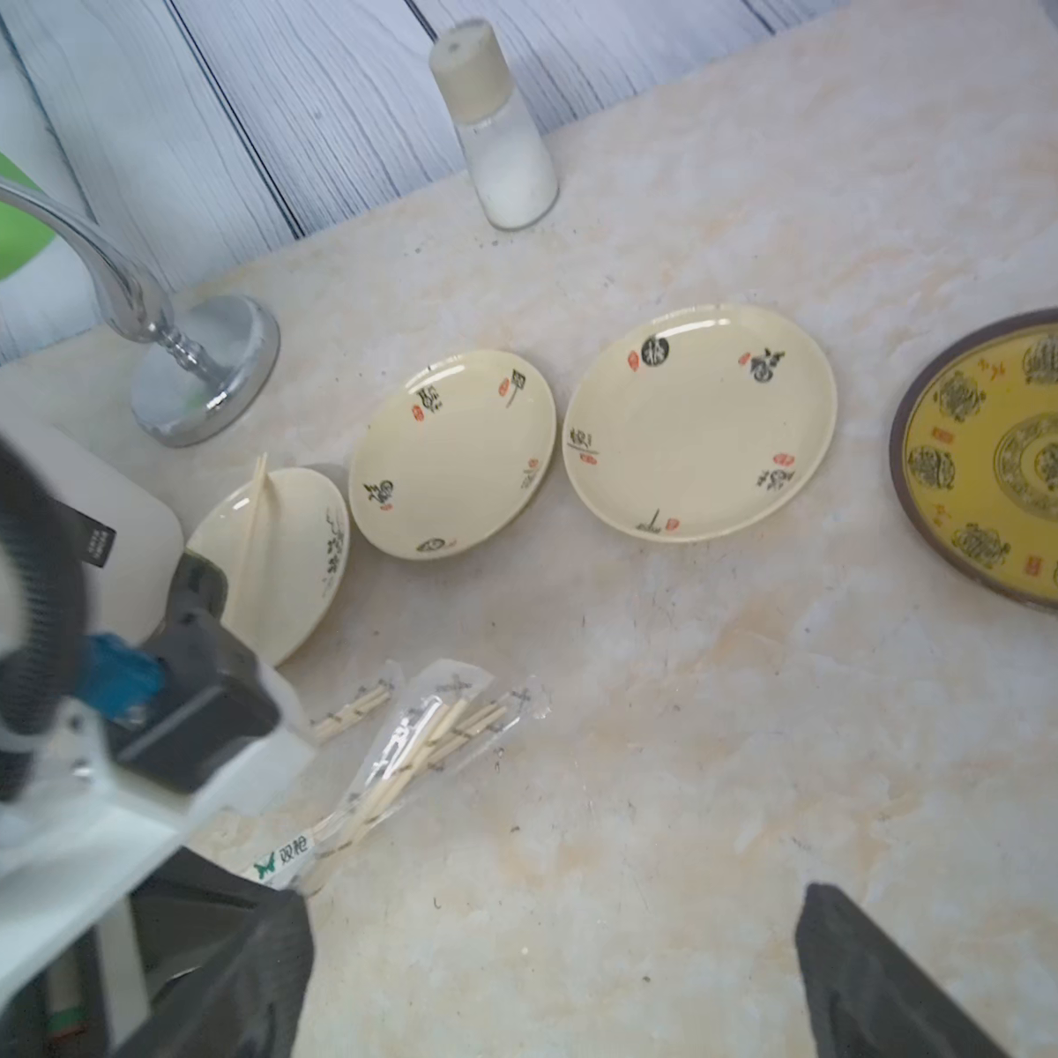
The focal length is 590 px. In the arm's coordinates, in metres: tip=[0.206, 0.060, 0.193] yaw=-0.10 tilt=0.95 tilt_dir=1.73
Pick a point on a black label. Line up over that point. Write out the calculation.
Black label: pixel (95, 538)
Spot straight below the gripper: (704, 879)
Offset right in the picture ~ -0.364 m
Offset up in the picture ~ 0.180 m
Picture right, in the arm's axes = (cos(yaw), sin(yaw)) = (cos(-0.10), sin(-0.10)) = (0.995, -0.100)
Picture up, in the arm's axes = (-sin(yaw), cos(yaw)) = (0.100, 0.995)
Move = offset right * picture right + offset up * picture up = -0.364 * (0.995, -0.100) + 0.180 * (0.100, 0.995) = (-0.344, 0.215) m
Goal = tip + move = (0.206, 0.060) + (-0.344, 0.215) = (-0.138, 0.275) m
Distance to move = sqrt((-0.344)**2 + 0.215**2) = 0.406 m
Lined up already (within 0.02 m)? 0.406 >= 0.02, so no
